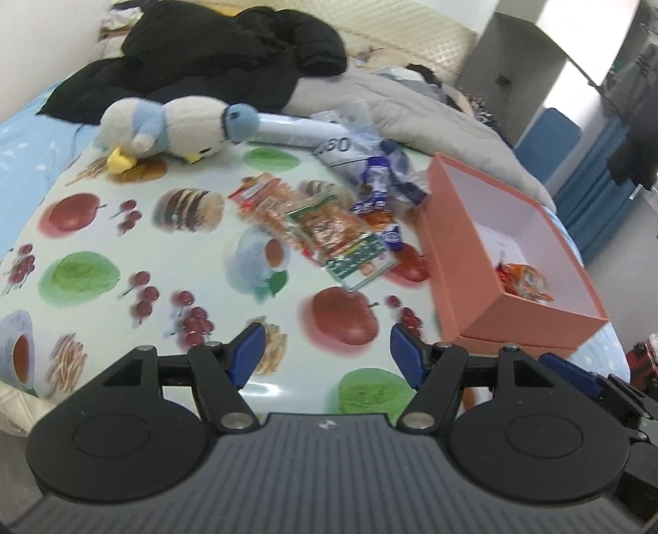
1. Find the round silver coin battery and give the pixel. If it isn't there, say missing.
missing
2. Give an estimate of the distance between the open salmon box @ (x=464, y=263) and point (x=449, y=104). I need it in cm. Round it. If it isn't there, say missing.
Straight line: 126 cm.
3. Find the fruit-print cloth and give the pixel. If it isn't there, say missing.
(x=123, y=263)
